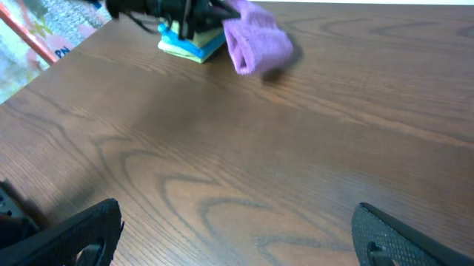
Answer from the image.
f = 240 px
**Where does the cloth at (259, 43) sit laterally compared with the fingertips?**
Close to 39mm right.

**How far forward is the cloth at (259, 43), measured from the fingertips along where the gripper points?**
Approximately 359mm.

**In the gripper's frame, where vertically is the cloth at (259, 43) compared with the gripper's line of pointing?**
It's 39mm up.

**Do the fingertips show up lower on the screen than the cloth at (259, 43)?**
Yes.

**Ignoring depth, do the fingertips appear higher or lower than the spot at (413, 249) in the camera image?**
The fingertips are higher in the camera image.

